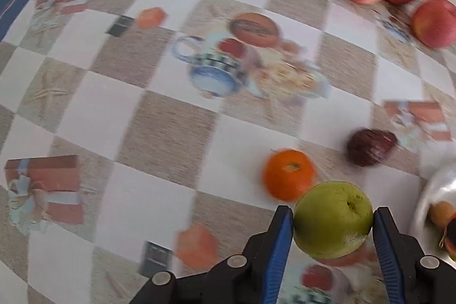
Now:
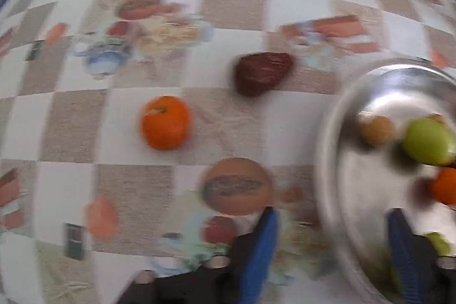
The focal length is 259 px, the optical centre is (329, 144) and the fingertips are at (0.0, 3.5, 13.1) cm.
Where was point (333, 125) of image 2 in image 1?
[425, 209]
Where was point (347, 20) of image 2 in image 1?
[433, 107]
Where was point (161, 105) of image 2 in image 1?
[296, 162]
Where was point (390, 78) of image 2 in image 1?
out of view
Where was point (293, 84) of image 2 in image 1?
[389, 160]
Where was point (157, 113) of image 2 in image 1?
[294, 170]
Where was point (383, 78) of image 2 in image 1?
out of view
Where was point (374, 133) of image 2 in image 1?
[440, 214]
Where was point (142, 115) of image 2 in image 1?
[267, 161]
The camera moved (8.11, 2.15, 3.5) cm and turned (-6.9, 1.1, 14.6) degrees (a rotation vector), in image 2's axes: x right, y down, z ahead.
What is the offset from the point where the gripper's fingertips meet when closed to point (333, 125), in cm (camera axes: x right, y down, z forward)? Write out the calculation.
Same point in image 1: (425, 209)
Lens distortion: too large to triangulate
Depth ≈ 17.2 cm
Right of the camera = (x - centre x) × depth / focal length = (333 - 329) × 17.2 / 259 = 0.3 cm
Down from the camera = (y - centre y) × depth / focal length = (125 - 144) × 17.2 / 259 = -1.3 cm
From the fingertips = (right, down, depth) - fingertips = (0.3, -1.3, 17.2) - (0.0, 3.5, 13.1) = (0.3, -4.8, 4.1) cm
Between the fingers? no
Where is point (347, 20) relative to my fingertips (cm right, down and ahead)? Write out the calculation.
Same point in image 1: (433, 107)
Lens distortion: too large to triangulate
Depth ≈ 25.2 cm
Right of the camera ≈ 1.8 cm
Down from the camera ≈ -13.1 cm
From the fingertips = (right, down, depth) - fingertips = (1.8, -13.1, 25.2) - (0.0, 3.5, 13.1) = (1.8, -16.6, 12.1) cm
Between the fingers? no
